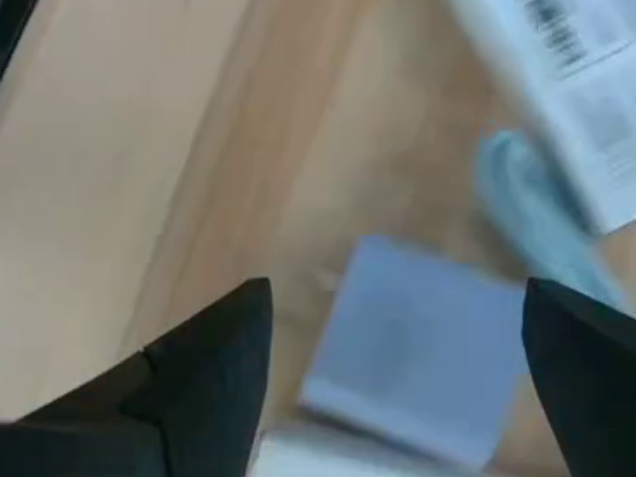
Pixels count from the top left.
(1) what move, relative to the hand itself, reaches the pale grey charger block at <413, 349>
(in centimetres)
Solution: 0.2 right, 1.4 down, 0.9 forward
